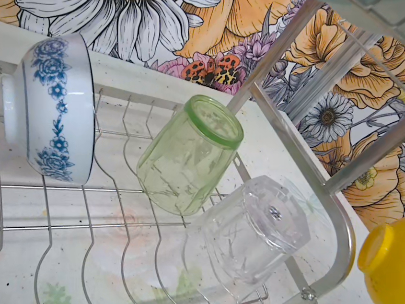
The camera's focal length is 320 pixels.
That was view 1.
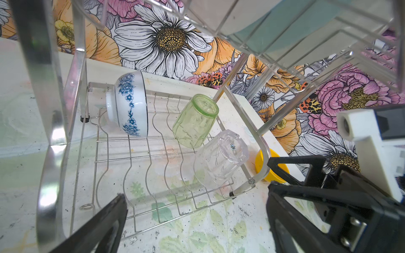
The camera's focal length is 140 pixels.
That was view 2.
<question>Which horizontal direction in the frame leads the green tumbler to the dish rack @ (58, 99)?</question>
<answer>left</answer>
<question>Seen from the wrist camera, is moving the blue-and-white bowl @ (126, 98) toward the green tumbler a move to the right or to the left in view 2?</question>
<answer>right</answer>
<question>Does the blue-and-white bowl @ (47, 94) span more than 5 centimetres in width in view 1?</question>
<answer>yes</answer>
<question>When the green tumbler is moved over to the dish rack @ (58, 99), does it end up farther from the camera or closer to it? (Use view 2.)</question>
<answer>closer</answer>
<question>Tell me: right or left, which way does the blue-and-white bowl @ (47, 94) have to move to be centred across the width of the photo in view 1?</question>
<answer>right</answer>
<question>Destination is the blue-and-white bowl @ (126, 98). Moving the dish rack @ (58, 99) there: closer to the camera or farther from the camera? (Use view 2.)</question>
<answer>farther</answer>
